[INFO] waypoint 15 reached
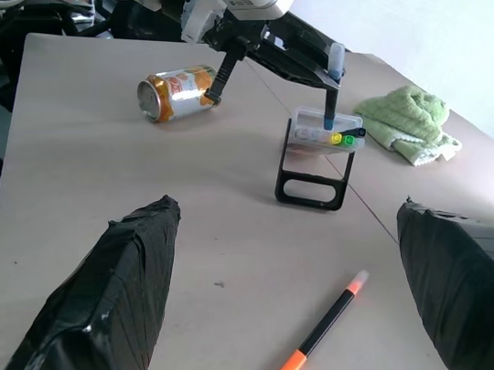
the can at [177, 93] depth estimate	0.443 m
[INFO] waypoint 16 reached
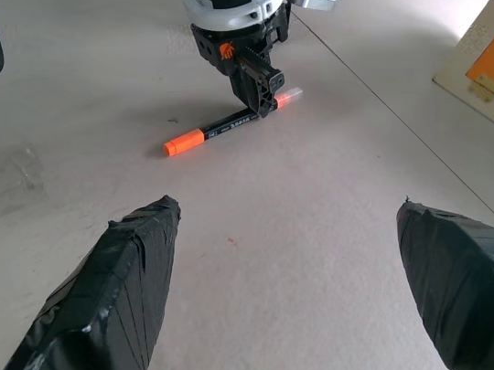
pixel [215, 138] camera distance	0.289 m
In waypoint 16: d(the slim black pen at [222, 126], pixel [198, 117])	0.026 m
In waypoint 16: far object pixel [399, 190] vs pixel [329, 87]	pixel [329, 87]
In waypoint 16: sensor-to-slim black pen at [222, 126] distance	0.286 m
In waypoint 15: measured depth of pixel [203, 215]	0.356 m
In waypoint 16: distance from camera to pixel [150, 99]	0.303 m
